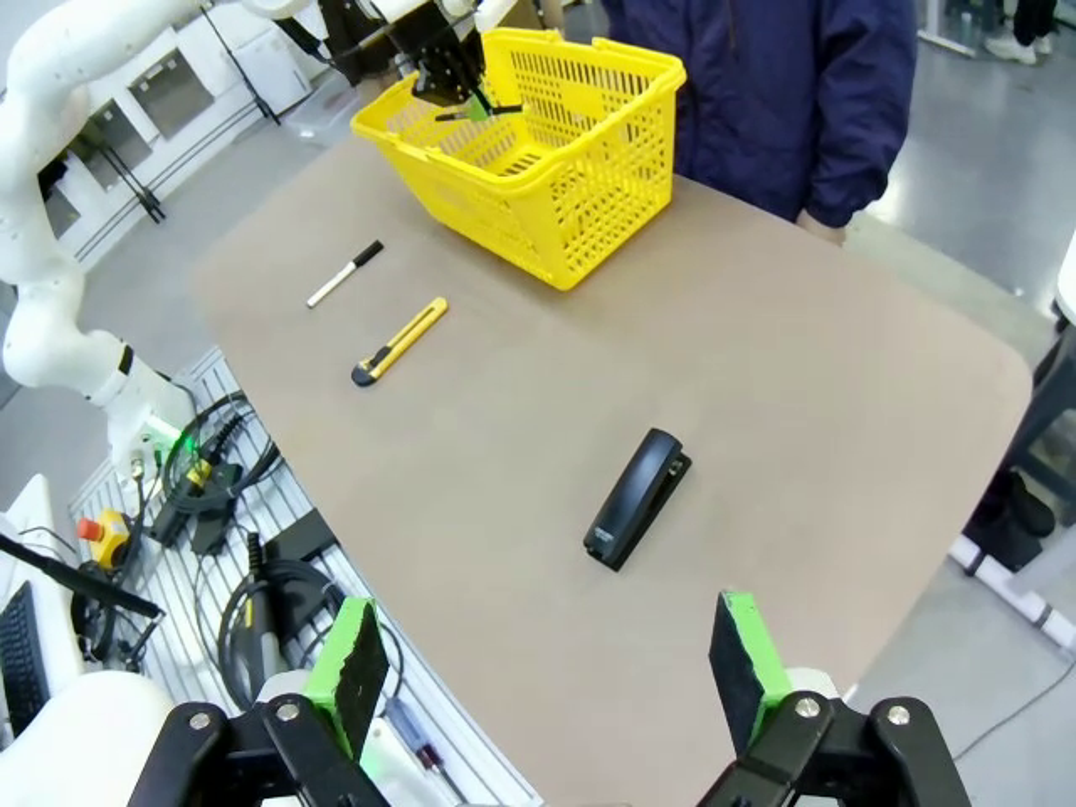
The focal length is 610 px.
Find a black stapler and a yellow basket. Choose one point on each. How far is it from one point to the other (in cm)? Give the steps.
Black stapler: at (659, 463), depth ≈ 48.2 cm
Yellow basket: at (550, 184), depth ≈ 52.5 cm
Gap across the image ≈ 26.3 cm
Depth gap = 52.5 - 48.2 = 4.3 cm
Total distance = sqrt(gap across the image^2 + depth gap^2) = sqrt(26.3^2 + 4.3^2) = 26.6 cm
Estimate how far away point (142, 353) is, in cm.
266.5
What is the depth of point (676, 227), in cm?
68.4
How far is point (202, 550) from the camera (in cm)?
81.3
